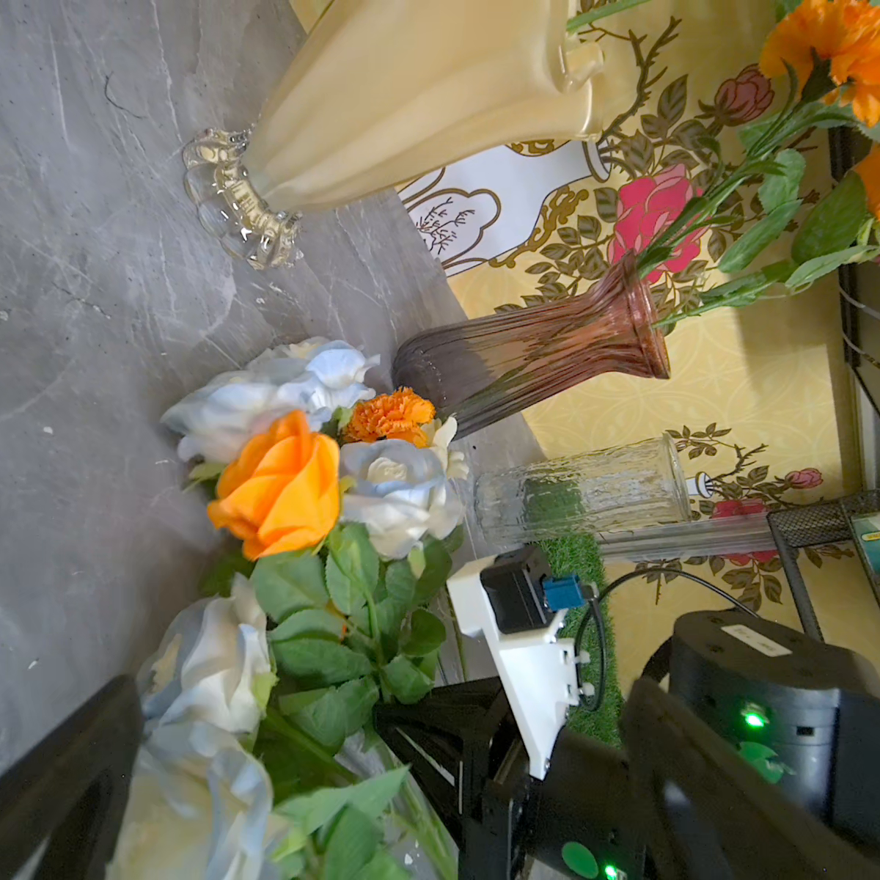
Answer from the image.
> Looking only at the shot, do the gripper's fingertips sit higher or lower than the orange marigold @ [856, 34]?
In the shot, the gripper's fingertips appear lower than the orange marigold @ [856, 34].
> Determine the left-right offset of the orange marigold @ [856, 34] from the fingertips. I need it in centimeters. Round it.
Around 24 centimeters right.
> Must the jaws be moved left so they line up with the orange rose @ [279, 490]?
Yes
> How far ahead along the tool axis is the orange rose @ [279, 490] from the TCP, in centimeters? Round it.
12 centimeters along the approach axis.
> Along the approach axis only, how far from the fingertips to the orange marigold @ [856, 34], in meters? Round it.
About 0.23 meters.
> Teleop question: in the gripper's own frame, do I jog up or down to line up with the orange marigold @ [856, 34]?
The gripper should go up.
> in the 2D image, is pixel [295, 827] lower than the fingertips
Yes.
